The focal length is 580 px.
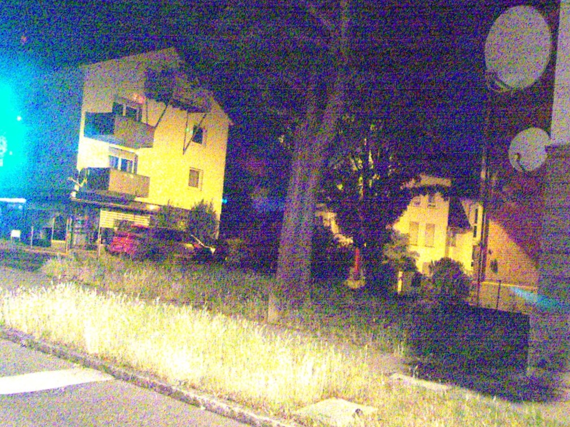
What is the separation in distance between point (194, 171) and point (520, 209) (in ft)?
73.3

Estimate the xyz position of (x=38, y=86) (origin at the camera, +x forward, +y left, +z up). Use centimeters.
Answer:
(3300, 1318, 654)

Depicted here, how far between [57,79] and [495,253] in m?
24.0

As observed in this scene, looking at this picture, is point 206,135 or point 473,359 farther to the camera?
point 206,135

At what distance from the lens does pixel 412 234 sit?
134 feet

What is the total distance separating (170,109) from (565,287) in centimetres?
3090

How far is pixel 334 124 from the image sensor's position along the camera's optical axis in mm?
11651

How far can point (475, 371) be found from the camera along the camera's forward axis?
7553 mm

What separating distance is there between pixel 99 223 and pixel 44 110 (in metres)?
6.56

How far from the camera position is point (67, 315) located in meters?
7.35

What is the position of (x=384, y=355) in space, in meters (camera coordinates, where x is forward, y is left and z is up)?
(8.02, -1.42, -1.94)

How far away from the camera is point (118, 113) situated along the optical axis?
121 ft

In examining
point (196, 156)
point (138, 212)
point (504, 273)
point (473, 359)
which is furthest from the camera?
point (196, 156)

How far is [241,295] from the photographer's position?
1193 cm

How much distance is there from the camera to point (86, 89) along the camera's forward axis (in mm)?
30752

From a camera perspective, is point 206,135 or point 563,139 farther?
point 206,135

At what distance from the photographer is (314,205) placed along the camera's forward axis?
12143mm

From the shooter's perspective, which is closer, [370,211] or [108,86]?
[370,211]

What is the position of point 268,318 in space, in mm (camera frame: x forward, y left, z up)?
(10106, 280, -1775)

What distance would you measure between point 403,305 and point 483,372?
25.8 feet

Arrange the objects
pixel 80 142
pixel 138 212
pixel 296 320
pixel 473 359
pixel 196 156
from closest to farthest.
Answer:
pixel 473 359
pixel 296 320
pixel 80 142
pixel 138 212
pixel 196 156

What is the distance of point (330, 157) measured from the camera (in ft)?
40.3

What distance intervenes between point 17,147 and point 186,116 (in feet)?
30.8
